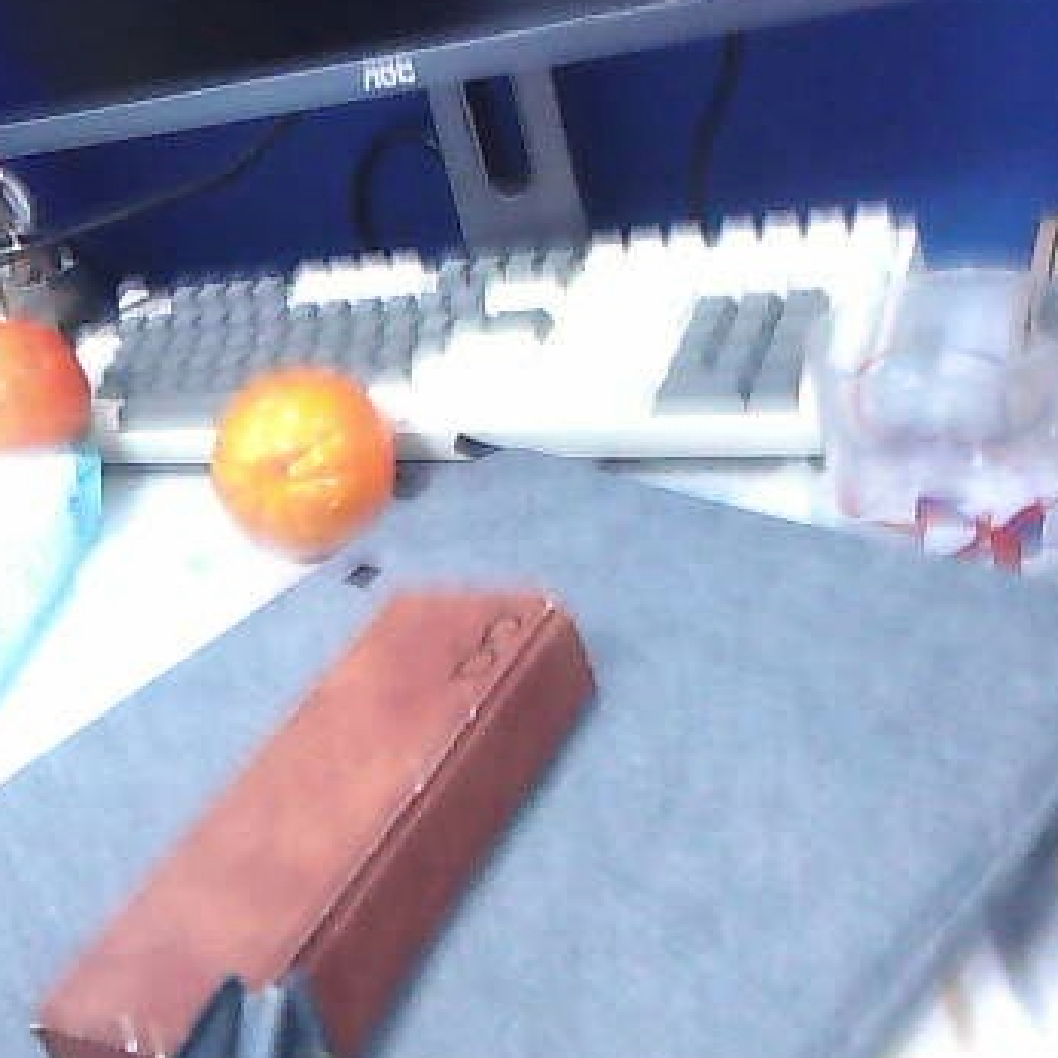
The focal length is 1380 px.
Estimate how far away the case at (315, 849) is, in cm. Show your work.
Real size ≈ 6.6 cm
Edges: (234, 780), (428, 947)
Apparent size = √((428 - 234)² + (947 - 780)²) = 256 px
Distance from the camera = focal length · real size / apparent size = 1380 · 6.6 / 256 = 35.6 cm
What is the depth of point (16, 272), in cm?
77.0
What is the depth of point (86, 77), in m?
0.628
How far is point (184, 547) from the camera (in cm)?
61.8
